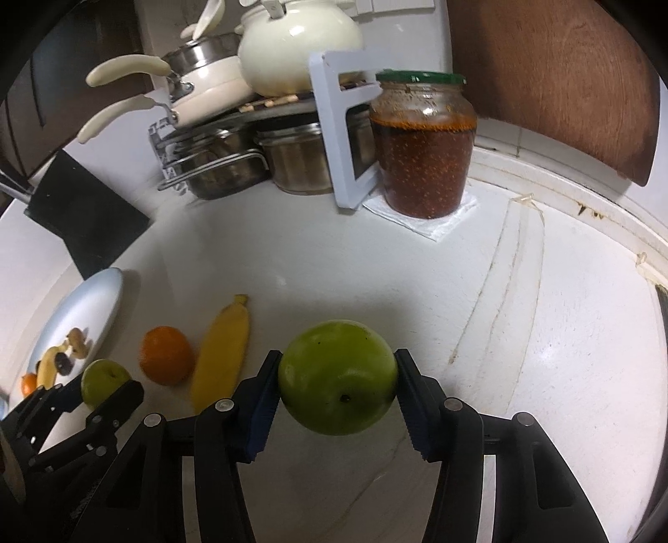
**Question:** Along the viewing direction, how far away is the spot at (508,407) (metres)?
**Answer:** 0.12 metres

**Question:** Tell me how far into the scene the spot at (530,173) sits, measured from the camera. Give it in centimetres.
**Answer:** 23 centimetres

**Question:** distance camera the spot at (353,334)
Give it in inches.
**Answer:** 4 inches

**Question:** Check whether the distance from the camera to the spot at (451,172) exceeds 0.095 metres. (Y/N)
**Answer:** Y

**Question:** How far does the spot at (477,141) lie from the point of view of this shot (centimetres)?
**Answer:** 27 centimetres

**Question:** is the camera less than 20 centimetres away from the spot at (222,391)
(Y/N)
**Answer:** Y

